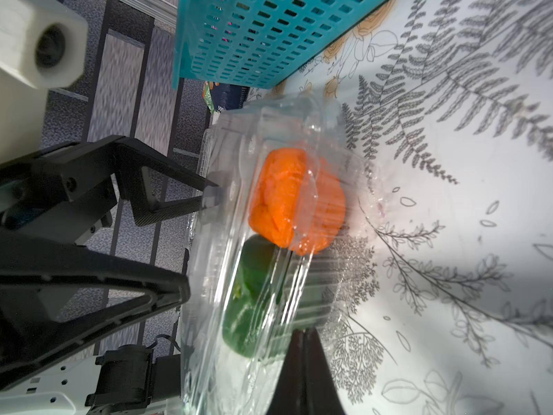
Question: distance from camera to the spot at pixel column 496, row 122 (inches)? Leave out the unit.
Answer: 3.1

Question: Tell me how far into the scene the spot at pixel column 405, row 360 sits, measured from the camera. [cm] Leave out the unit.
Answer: 9.7

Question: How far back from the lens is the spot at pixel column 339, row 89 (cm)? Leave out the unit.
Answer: 17.0

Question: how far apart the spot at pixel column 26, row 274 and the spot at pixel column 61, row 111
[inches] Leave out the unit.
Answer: 27.7

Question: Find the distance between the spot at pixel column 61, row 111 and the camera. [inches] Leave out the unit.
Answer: 24.0

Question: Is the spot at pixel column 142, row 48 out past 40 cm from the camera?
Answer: Yes

